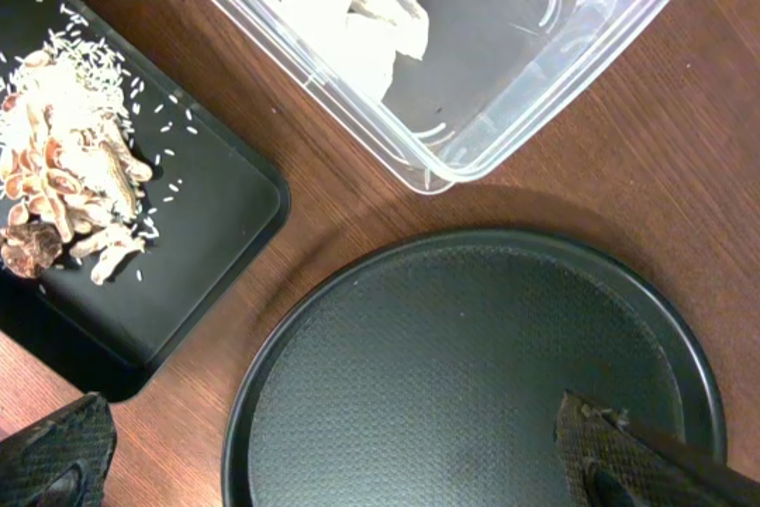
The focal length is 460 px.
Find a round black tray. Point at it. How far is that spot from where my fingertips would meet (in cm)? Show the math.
Where the fingertips would meet: pixel (335, 417), depth ≈ 9.5 cm
Round black tray: pixel (479, 365), depth ≈ 33.4 cm
Forward = object depth − fingertip depth = 33.4 − 9.5 = 23.9 cm
Right of the fingertips ≈ 10.3 cm
Down from the fingertips ≈ 4.7 cm
Straight-line distance = √(forward² + right² + down²) = √(23.9² + 10.3² + 4.7²) = 26.4 cm
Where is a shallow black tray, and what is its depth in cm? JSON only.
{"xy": [211, 240], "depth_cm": 31.4}
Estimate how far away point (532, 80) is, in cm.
30.5
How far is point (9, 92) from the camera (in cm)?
29.5
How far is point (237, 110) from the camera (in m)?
0.31
